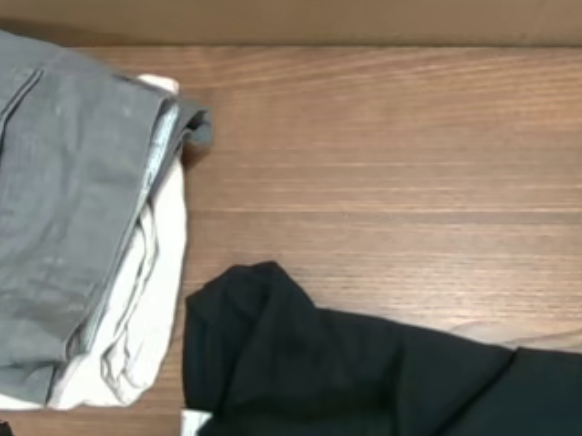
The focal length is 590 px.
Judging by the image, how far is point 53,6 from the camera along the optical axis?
0.520m

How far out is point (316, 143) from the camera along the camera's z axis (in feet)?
1.751

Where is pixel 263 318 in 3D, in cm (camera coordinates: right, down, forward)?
(-2.1, 8.0, 47.0)

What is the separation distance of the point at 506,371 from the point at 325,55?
12.67 inches

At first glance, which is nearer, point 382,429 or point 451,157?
point 382,429

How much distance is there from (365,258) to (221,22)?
9.69 inches

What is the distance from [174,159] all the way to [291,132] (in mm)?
111

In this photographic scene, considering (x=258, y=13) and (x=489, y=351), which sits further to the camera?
(x=258, y=13)

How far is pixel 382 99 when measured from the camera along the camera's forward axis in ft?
1.786

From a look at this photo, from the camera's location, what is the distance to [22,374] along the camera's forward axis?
15.66 inches

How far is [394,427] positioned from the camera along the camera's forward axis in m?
0.433

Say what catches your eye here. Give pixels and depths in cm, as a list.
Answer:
- small white label (190,433): 45.6 cm
- cream garment (139,318): 46.1 cm

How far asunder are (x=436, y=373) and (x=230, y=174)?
0.242 meters

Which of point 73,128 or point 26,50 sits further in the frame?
point 26,50

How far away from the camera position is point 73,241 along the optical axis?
0.416 meters

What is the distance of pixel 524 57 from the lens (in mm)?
550

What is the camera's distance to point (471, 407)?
17.18 inches

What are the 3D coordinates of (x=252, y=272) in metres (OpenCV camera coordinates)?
(-0.031, 0.046, 0.491)
